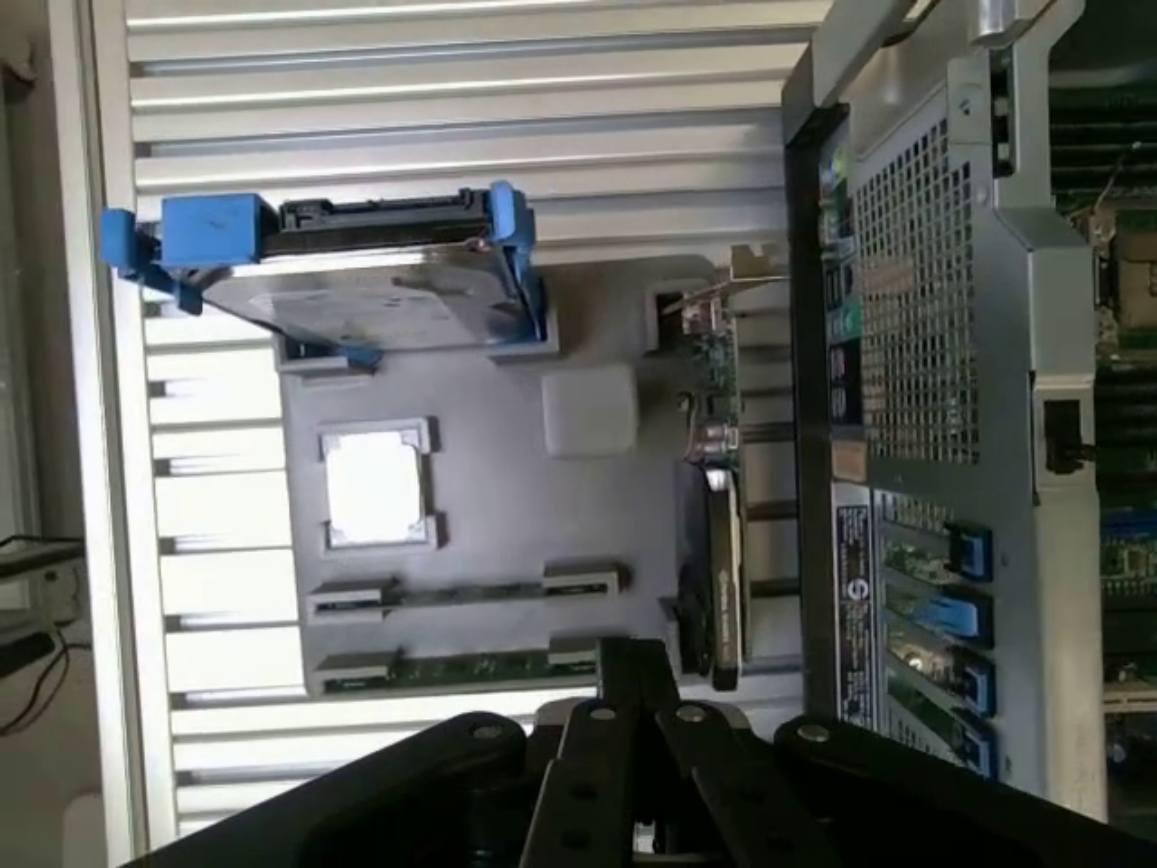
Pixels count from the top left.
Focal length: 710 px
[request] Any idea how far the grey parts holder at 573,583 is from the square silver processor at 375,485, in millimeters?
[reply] Estimated: 105 millimeters.
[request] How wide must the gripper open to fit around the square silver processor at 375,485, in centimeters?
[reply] Somewhere near 4.8 centimeters.
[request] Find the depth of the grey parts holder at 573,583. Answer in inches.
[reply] About 13.1 inches.
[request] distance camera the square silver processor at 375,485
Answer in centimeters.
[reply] 33.7 centimeters or so.
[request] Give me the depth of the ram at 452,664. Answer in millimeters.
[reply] Approximately 344 millimeters.
